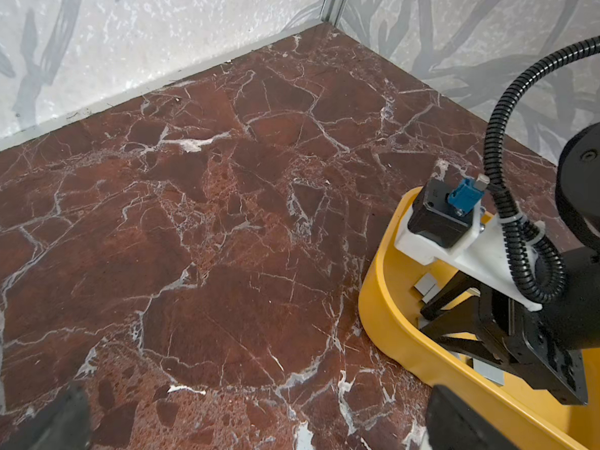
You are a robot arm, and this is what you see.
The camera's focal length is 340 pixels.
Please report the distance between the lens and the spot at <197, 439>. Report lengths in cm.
23.3 cm.

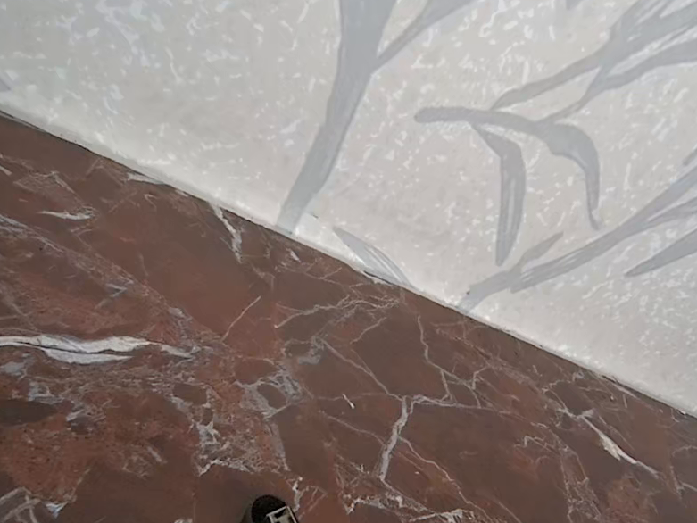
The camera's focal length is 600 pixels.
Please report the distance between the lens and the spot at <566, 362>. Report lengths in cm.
61.5 cm.

